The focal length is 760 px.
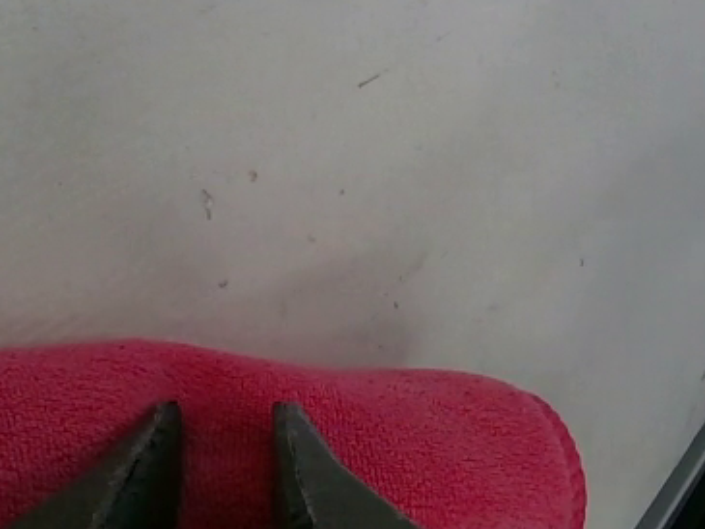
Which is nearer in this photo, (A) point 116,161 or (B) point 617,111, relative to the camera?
(A) point 116,161

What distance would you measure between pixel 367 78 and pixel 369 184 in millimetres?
29

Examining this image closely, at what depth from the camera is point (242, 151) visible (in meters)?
0.179

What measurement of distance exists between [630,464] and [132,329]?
0.957ft

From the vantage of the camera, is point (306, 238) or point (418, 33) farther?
point (418, 33)

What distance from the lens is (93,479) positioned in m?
0.099

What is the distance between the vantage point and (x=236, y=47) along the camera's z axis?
175 millimetres

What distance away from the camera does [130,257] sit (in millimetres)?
160

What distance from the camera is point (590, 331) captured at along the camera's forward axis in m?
0.325

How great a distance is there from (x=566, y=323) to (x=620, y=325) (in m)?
0.051

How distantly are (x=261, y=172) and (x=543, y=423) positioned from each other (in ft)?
0.300

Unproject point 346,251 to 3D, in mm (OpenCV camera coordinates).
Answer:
(-2, -3, 210)

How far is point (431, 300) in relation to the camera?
241 millimetres

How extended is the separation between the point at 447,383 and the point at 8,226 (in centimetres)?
10.7

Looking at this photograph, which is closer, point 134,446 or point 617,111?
point 134,446

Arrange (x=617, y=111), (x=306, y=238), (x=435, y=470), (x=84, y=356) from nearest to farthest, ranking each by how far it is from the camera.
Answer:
(x=84, y=356) < (x=435, y=470) < (x=306, y=238) < (x=617, y=111)

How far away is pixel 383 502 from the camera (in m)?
0.095

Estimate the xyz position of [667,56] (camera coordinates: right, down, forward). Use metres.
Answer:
(0.135, -0.090, 0.344)

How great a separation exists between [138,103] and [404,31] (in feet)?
0.296

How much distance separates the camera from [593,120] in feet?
0.996

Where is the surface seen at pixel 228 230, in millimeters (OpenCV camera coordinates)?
(-30, -8, 179)

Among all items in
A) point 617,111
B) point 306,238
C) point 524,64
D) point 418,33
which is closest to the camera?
point 306,238

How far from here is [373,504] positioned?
0.306 ft
